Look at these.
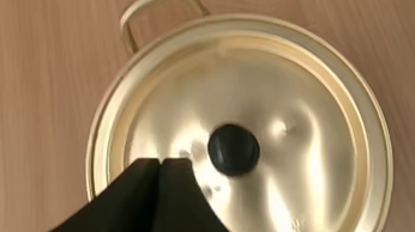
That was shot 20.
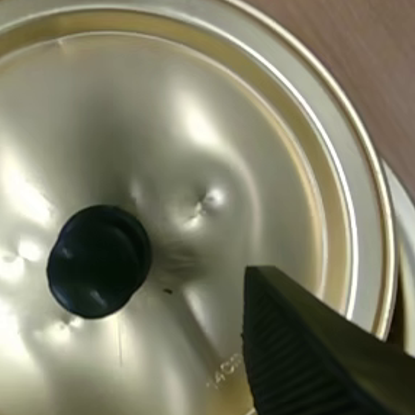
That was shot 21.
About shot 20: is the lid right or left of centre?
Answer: Right.
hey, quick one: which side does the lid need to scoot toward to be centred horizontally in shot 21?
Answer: Right.
